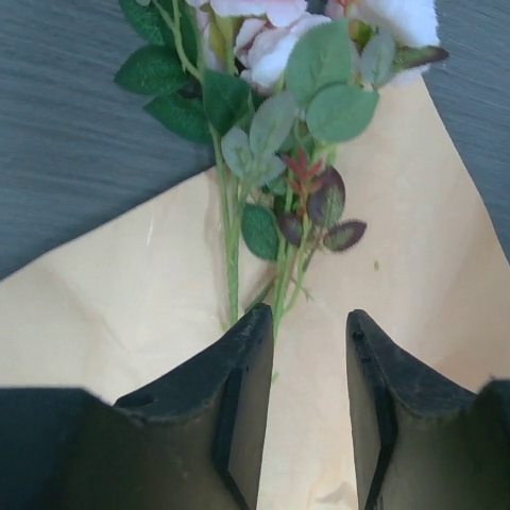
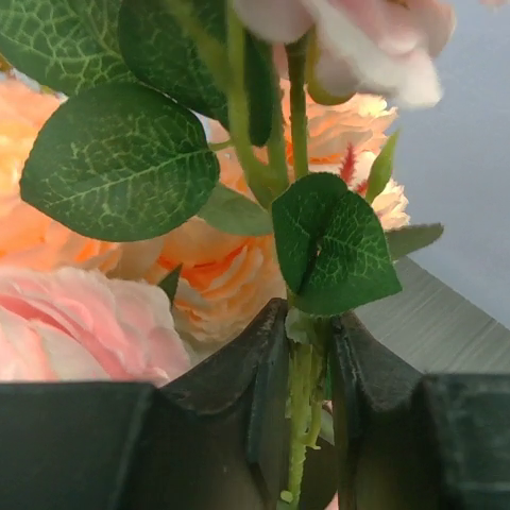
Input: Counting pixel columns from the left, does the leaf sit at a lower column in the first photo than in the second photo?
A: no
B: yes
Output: A
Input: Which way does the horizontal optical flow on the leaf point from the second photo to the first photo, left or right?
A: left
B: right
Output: B
